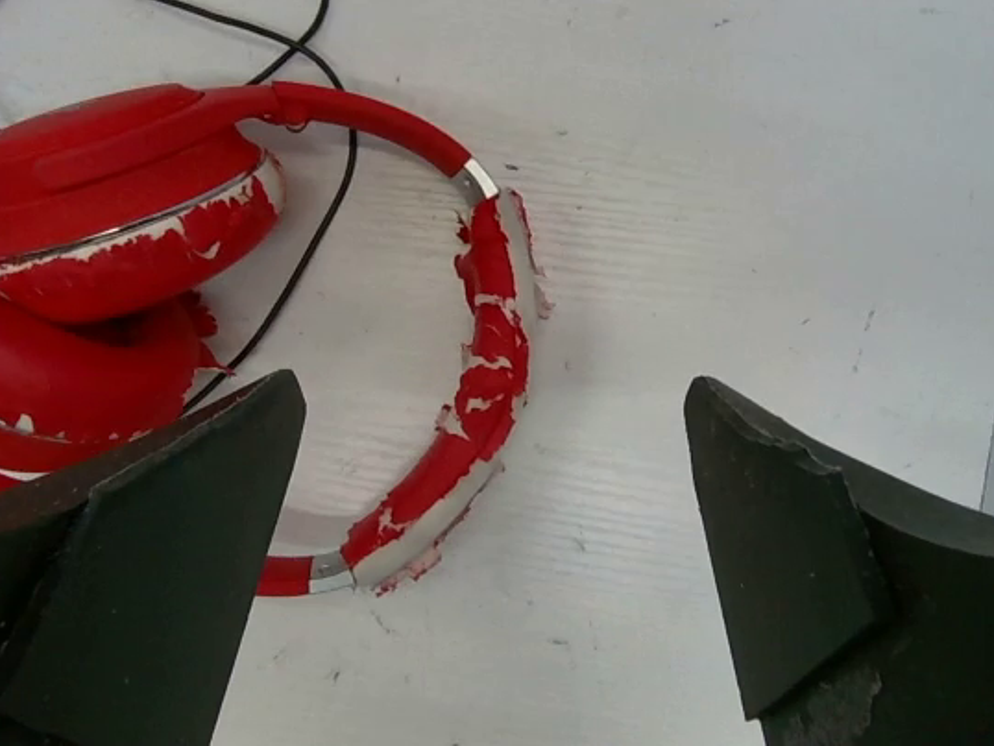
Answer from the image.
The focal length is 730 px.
1. Picture this frame reflected across its horizontal center line. On which side of the headphones seen at (119, 209), left or right, does the worn red-and-white headband seen at (494, 360) land?
right
2. If you numbered the headphones seen at (119, 209) and the worn red-and-white headband seen at (494, 360) from right to left, which would get number 1: the worn red-and-white headband seen at (494, 360) or the headphones seen at (119, 209)?
the worn red-and-white headband
3. Treating the image as a 2D array with row 0 at the bottom, is the headphones seen at (119, 209) in a lower-numbered row than the worn red-and-white headband seen at (494, 360)?
no
